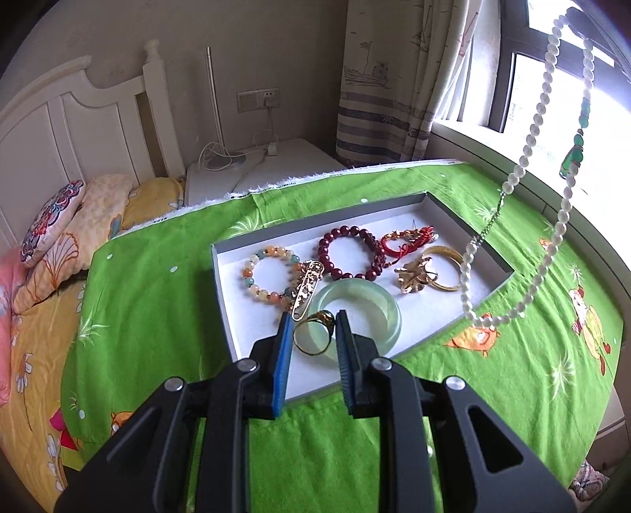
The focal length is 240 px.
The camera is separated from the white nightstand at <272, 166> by 760 mm.
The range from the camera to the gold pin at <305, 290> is 215 mm.
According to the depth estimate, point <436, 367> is 172 mm from the camera.
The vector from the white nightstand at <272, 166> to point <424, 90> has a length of 531 mm.
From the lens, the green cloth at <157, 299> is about 218 mm away.
